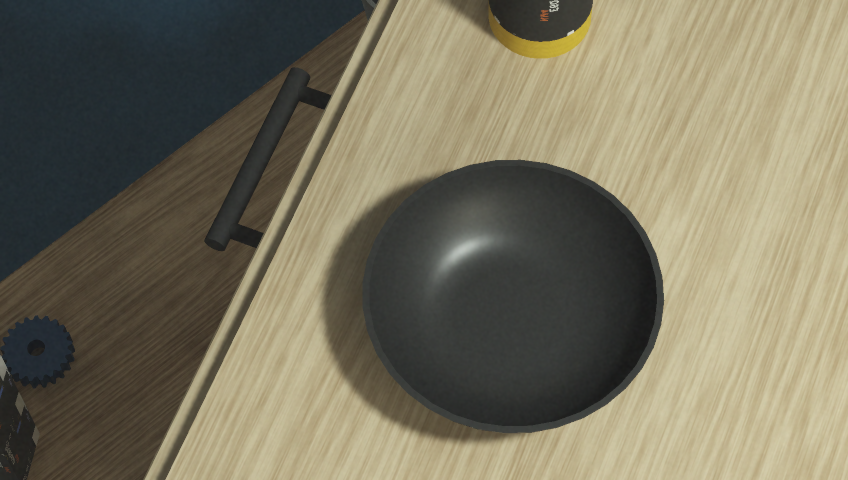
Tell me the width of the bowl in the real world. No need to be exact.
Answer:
Looks like 5 inches.
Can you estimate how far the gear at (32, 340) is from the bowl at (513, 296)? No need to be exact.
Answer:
Looks like 19 inches.
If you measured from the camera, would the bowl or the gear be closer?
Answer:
Going with the bowl.
